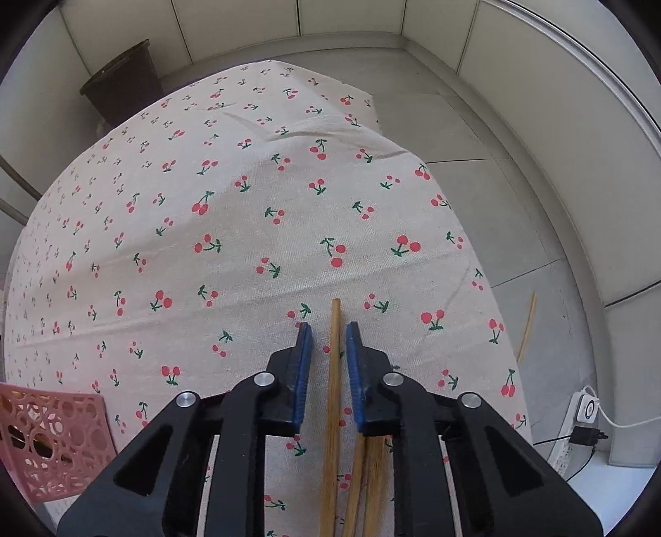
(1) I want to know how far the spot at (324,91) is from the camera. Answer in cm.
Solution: The depth is 23.3 centimeters.
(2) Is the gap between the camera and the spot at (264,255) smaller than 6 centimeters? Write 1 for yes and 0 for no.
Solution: 0
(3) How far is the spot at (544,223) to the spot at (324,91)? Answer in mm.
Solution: ~580 millimeters
